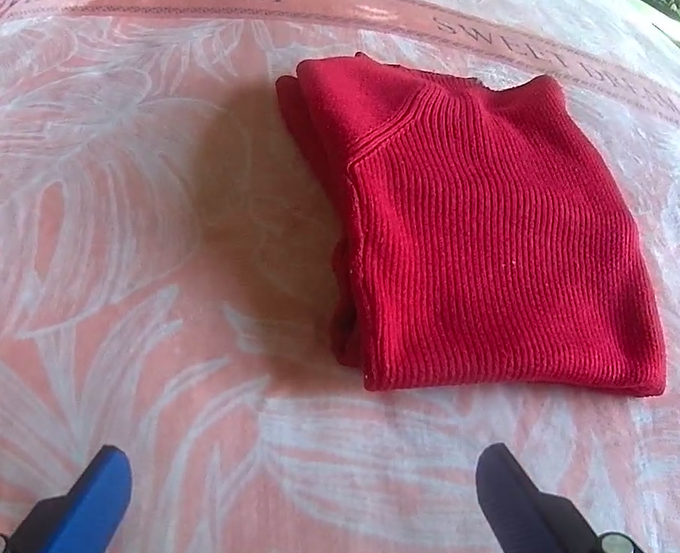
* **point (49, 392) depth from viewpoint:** 20.4cm
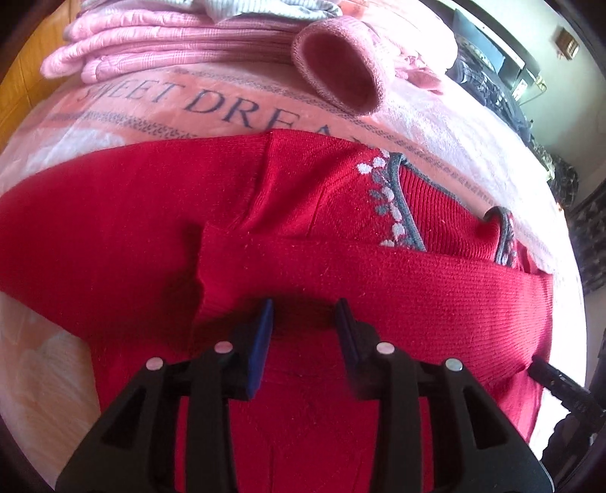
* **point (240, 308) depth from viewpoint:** 11.3cm
